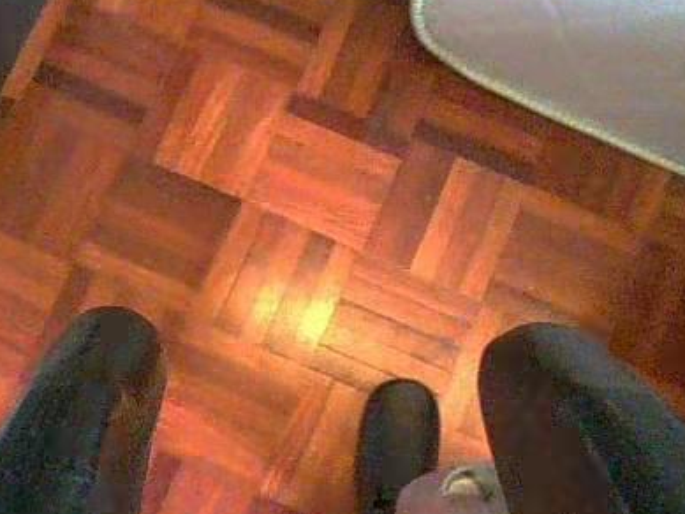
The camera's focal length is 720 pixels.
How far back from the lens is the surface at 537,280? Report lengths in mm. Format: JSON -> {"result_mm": 689}
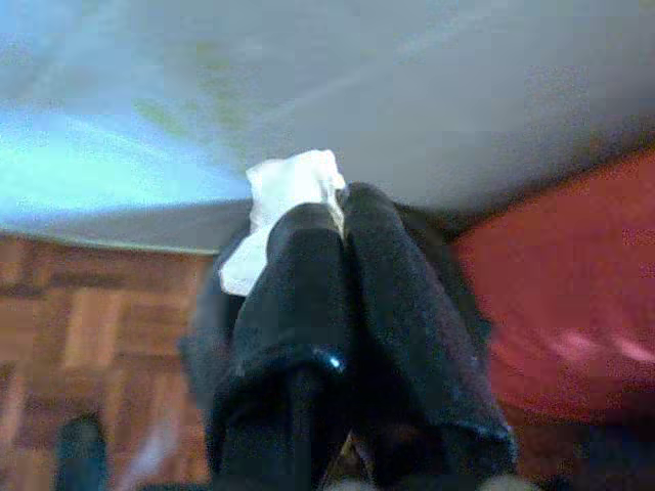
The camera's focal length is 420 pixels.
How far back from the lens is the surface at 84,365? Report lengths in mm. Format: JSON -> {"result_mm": 688}
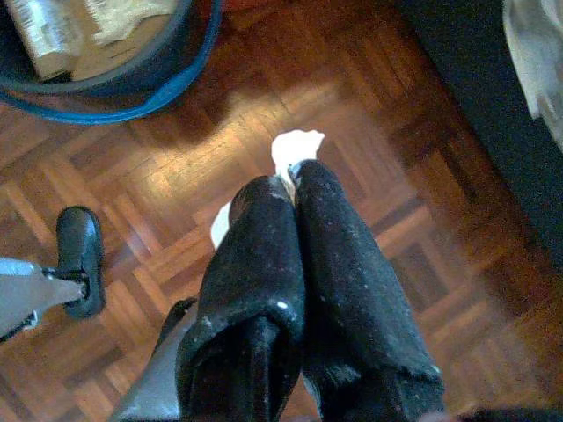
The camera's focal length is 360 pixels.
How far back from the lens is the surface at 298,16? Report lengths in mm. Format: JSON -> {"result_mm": 612}
